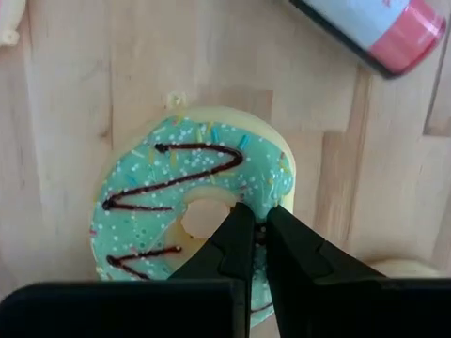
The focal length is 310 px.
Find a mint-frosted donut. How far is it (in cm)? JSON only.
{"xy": [211, 155], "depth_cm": 9.5}
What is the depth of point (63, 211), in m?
0.18
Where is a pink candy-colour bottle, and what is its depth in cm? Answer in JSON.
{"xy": [391, 29], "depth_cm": 12.5}
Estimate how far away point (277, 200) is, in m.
0.10
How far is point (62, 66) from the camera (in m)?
0.16
